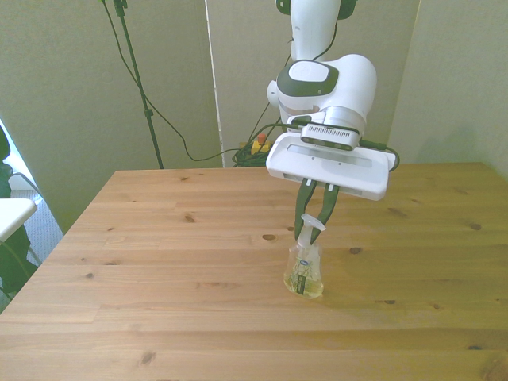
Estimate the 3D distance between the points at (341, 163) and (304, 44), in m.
0.33
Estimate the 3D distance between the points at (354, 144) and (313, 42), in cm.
29.5
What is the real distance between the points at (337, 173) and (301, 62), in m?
0.21
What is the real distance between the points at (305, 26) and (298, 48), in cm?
4.6
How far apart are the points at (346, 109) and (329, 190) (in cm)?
13.7
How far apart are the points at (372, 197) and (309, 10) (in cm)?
40.8
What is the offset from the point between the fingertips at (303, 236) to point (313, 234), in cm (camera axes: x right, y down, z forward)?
1.2, -0.6, -1.3
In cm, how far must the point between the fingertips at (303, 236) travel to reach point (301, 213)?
3.7
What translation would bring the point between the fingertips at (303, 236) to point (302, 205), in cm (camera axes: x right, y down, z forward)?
0.0, -4.9, 1.0
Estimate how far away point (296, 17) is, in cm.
64.6
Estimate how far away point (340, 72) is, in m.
0.54
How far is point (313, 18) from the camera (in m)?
0.64
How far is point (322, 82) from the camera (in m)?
0.53
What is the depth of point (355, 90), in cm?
52.4
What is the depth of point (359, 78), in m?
0.53
